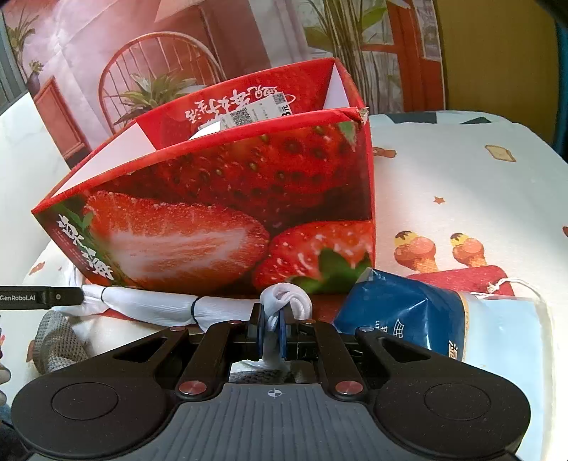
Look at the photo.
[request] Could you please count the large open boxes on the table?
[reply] There is one large open box.
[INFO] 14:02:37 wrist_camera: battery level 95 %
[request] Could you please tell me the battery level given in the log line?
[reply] The battery level is 95 %.
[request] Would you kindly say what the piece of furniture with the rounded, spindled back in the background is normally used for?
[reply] Sitting on.
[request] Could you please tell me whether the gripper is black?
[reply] Yes, it is.
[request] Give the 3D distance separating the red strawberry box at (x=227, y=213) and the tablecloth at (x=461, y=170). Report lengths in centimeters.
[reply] 27.2 centimeters
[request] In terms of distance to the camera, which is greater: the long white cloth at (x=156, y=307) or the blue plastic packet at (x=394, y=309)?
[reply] the long white cloth
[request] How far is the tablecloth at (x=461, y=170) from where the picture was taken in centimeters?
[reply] 24.1 centimeters
